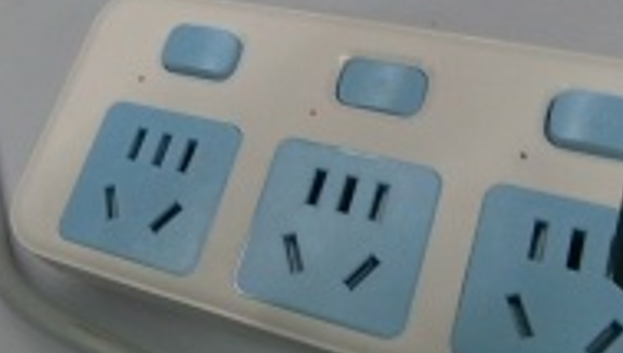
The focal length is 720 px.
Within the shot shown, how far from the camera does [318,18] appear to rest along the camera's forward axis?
160mm

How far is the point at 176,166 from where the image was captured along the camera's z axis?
152 mm

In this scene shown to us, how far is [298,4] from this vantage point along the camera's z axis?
197 mm

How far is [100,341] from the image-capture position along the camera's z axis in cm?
15.4

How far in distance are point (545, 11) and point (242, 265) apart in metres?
0.103

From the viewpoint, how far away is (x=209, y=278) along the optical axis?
0.142m

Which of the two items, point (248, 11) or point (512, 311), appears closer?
point (512, 311)

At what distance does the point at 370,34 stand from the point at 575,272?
63 millimetres

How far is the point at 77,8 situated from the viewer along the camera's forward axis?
209mm

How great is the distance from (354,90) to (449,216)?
33 mm

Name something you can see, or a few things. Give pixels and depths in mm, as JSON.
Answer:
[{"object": "strip", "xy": [390, 186], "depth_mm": 143}]

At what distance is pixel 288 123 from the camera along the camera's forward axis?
151 millimetres

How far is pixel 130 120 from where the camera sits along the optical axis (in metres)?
0.158

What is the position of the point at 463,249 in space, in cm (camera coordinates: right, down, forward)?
(2.7, 1.3, 13.6)

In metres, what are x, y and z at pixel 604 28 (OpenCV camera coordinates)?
(0.071, -0.036, 0.181)

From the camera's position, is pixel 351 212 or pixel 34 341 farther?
pixel 34 341
